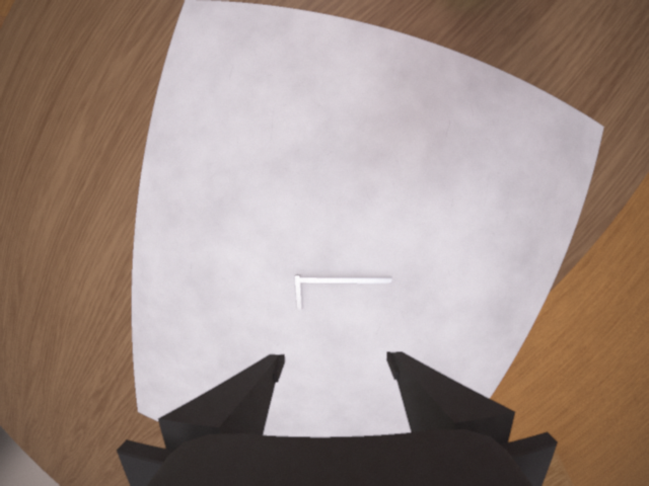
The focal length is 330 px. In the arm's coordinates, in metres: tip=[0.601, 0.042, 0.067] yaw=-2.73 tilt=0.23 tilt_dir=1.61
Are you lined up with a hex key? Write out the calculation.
Hex key: pixel (335, 279)
Spot straight below the gripper: (348, 254)
Error right in the picture ~ -0.012 m
Error up in the picture ~ -0.022 m
Picture right, in the arm's axes = (cos(yaw), sin(yaw)) = (cos(-2.73), sin(-2.73)) = (-0.916, -0.400)
Picture up, in the arm's axes = (-sin(yaw), cos(yaw)) = (0.400, -0.916)
Move = error right * picture right + error up * picture up = -0.012 * (-0.916, -0.400) + (-0.022) * (0.400, -0.916) = (0.002, 0.025) m
Goal = tip + move = (0.601, 0.042) + (0.002, 0.025) = (0.603, 0.067) m
Distance to move = sqrt(0.002**2 + 0.025**2) = 0.025 m
Lined up (within 0.02 m)? 0.025 >= 0.02, so no
